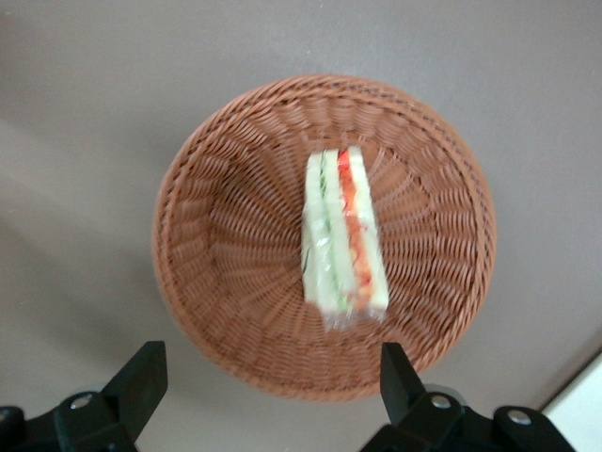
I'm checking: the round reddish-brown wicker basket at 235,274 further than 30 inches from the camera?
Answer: No
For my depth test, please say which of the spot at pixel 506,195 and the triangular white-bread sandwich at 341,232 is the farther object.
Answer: The spot at pixel 506,195
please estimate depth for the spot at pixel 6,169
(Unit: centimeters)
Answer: 36.3 centimeters
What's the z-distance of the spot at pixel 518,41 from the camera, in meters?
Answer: 0.305 meters
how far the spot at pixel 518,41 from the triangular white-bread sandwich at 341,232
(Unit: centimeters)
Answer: 22.4 centimeters
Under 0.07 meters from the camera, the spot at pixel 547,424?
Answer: No
